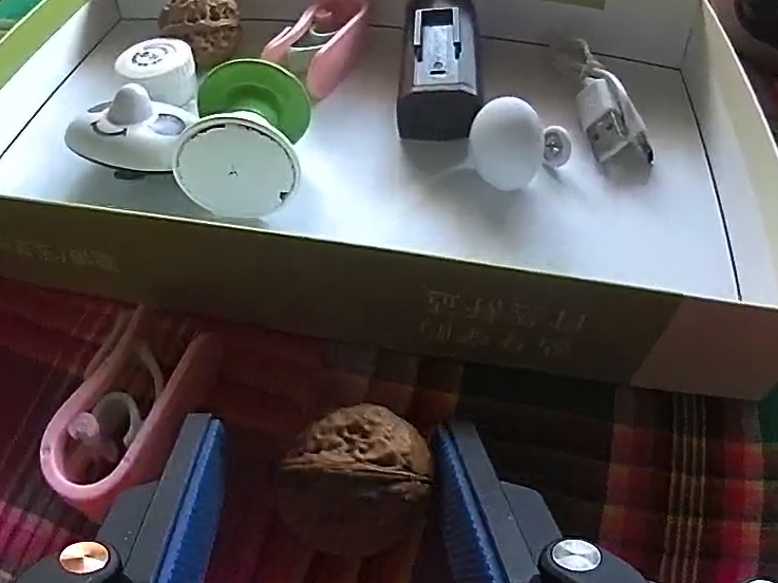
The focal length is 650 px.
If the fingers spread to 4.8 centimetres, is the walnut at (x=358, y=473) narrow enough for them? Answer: Yes
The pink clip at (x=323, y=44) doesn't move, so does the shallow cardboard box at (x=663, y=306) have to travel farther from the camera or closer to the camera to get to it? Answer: Farther
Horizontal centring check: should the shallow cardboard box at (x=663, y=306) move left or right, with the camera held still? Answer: Left
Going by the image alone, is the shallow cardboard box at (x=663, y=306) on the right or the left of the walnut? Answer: Right
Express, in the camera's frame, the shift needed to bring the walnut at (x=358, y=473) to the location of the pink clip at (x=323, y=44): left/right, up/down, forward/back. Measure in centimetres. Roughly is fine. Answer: Left: 1 centimetre, up: 11 centimetres, forward: 11 centimetres
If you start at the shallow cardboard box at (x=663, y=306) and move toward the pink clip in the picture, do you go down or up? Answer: Up
